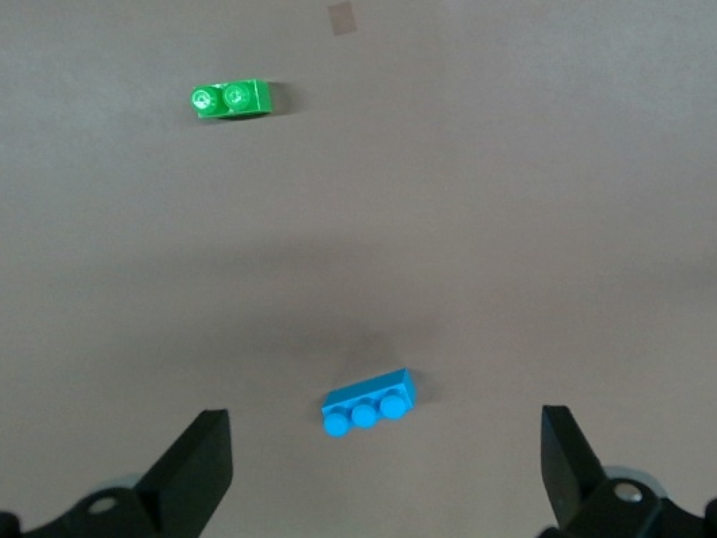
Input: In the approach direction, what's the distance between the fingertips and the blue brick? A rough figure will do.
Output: 15 inches
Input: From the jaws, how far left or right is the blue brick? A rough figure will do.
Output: 2 inches to the left
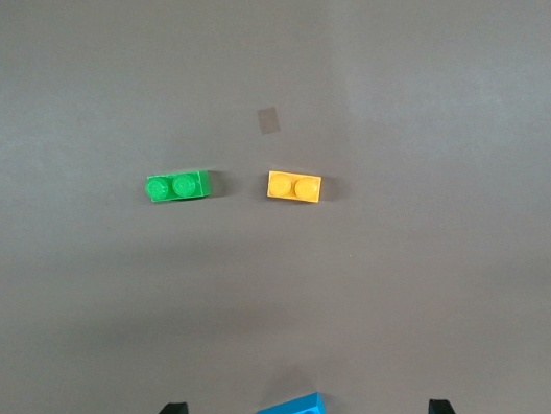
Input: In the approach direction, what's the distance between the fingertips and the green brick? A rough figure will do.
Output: 12 inches
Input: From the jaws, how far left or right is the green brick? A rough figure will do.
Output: 7 inches to the left
